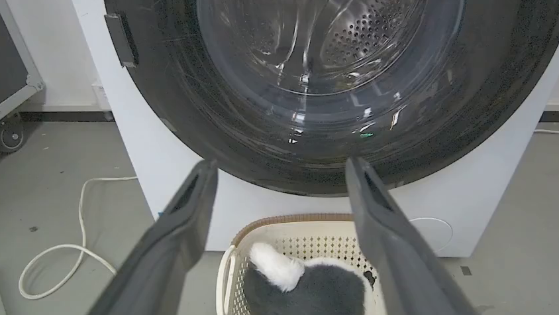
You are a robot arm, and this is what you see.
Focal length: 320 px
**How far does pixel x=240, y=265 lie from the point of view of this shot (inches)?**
20.4 in

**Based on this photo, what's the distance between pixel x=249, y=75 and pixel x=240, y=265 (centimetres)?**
29.7 cm

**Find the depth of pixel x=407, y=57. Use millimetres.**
426 mm

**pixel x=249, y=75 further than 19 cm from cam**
yes

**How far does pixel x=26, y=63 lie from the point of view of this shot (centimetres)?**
104.8 cm

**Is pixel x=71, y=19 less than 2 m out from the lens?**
yes

